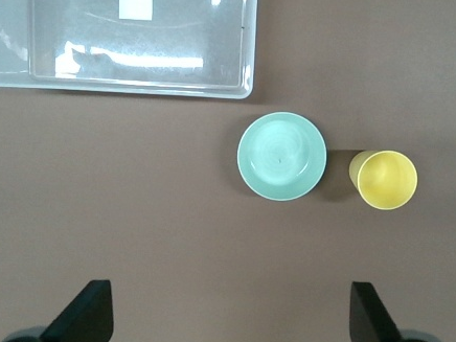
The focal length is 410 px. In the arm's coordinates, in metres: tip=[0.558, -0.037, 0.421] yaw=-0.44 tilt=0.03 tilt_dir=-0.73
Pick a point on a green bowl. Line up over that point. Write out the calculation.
Green bowl: pixel (281, 154)
Going straight down, the gripper lands at: (241, 171)
Gap right in the picture ≈ 0.059 m
Gap up in the picture ≈ 0.019 m
Picture right, in the arm's axes = (cos(yaw), sin(yaw)) = (cos(-0.44), sin(-0.44)) = (0.905, -0.426)
Picture up, in the arm's axes = (-sin(yaw), cos(yaw)) = (0.426, 0.905)
Move = gap right * picture right + gap up * picture up = 0.059 * (0.905, -0.426) + 0.019 * (0.426, 0.905) = (0.061, -0.008) m
New position = tip + move = (0.558, -0.037) + (0.061, -0.008) = (0.619, -0.045) m
Distance to move = sqrt(0.061^2 + (-0.008)^2) = 0.062 m
Already lined up (within 0.02 m)? 0.062 >= 0.02, so no
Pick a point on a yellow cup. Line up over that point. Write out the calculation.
Yellow cup: pixel (384, 177)
Going straight down, the gripper lands at: (241, 171)
Gap right in the picture ≈ 0.198 m
Gap up in the picture ≈ -0.013 m
Picture right, in the arm's axes = (cos(yaw), sin(yaw)) = (cos(-0.44), sin(-0.44)) = (0.905, -0.426)
Picture up, in the arm's axes = (-sin(yaw), cos(yaw)) = (0.426, 0.905)
Move = gap right * picture right + gap up * picture up = 0.198 * (0.905, -0.426) + (-0.013) * (0.426, 0.905) = (0.174, -0.096) m
New position = tip + move = (0.558, -0.037) + (0.174, -0.096) = (0.732, -0.133) m
Distance to move = sqrt(0.174^2 + (-0.096)^2) = 0.199 m
Already lined up (within 0.02 m)? 0.199 >= 0.02, so no
